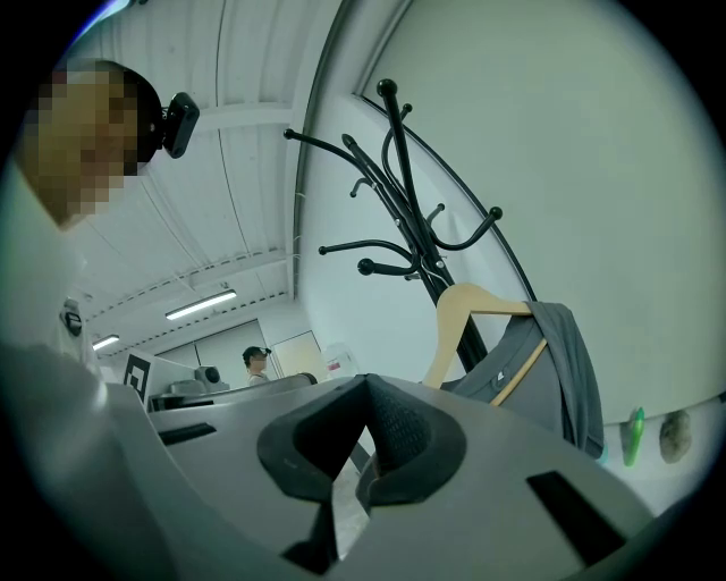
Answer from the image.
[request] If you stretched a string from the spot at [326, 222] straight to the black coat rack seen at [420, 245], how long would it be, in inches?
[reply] ~48.8 inches
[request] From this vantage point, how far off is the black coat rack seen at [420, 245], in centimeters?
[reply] ~26.6 centimeters
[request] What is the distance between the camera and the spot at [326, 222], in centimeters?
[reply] ~133.9 centimeters
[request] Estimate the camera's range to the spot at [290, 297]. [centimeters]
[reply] ~385.4 centimeters
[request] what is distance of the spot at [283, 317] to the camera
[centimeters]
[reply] ~375.8 centimeters
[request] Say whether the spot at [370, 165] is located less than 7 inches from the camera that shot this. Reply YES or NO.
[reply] NO
